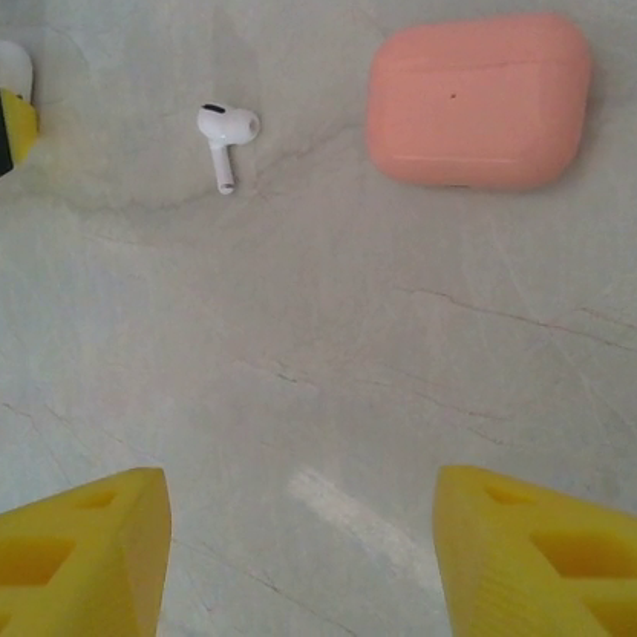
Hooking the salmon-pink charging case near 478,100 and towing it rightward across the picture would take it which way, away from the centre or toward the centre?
Away from the centre.
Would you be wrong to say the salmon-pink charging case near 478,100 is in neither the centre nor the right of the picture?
Yes.
